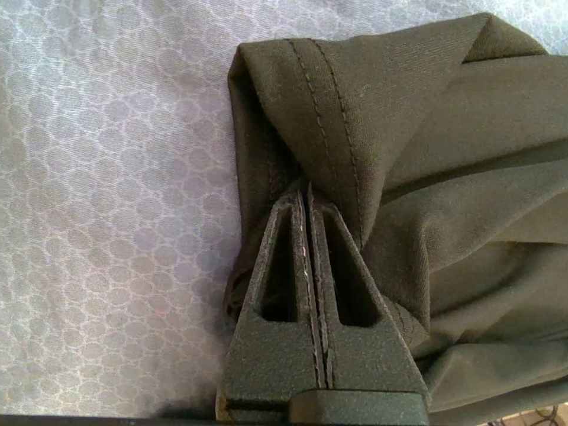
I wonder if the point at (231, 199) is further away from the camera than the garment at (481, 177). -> No.
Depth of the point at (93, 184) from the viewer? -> Along the camera's viewing axis, the point at (93, 184) is 4in out.
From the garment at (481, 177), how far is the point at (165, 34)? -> The estimated distance from the point at (165, 34) to the garment at (481, 177) is 5in.
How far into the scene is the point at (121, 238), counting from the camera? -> From the viewpoint of this photo, the point at (121, 238) is 5in away.
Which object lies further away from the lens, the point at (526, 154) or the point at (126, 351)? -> Given the point at (526, 154) and the point at (126, 351), the farther one from the lens is the point at (526, 154).
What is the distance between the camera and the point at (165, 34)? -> The range from the camera to the point at (165, 34) is 4in.
